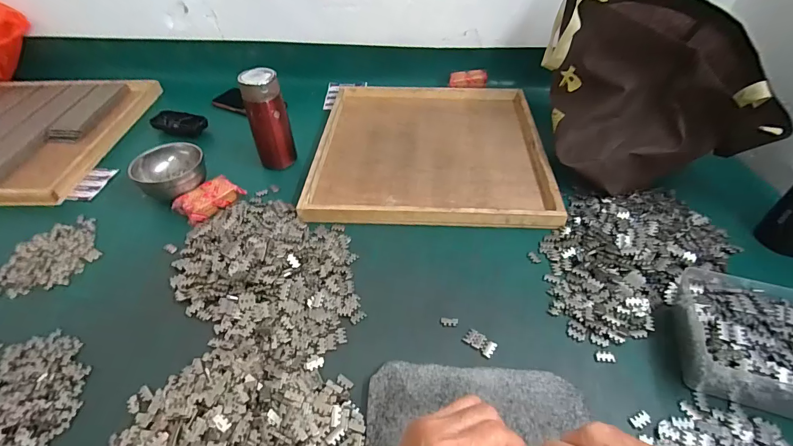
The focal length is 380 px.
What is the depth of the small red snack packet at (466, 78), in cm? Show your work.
Edges: (449, 78), (487, 78)
Real size: about 8.5 cm
Size in pixels = 487 - 449 = 38 px
Distance from the camera = focal length * real size / size in pixels = 380 * 8.5 / 38 = 85.0 cm
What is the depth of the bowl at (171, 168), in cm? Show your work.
Edges: (127, 172), (206, 172)
Real size: about 13.1 cm
Size in pixels = 206 - 127 = 79 px
Distance from the camera = focal length * real size / size in pixels = 380 * 13.1 / 79 = 63.0 cm
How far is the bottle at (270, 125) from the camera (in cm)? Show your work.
Edges: (254, 67), (283, 169)
Real size: about 18.7 cm
Size in pixels = sqrt((283 - 254)^2 + (169 - 67)^2) = 106 px
Distance from the camera = focal length * real size / size in pixels = 380 * 18.7 / 106 = 67.0 cm
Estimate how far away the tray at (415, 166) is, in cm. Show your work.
Edges: (296, 206), (567, 213)
Real size: about 50.0 cm
Size in pixels = sqrt((567 - 296)^2 + (213 - 206)^2) = 271 px
Distance from the camera = focal length * real size / size in pixels = 380 * 50.0 / 271 = 70.1 cm
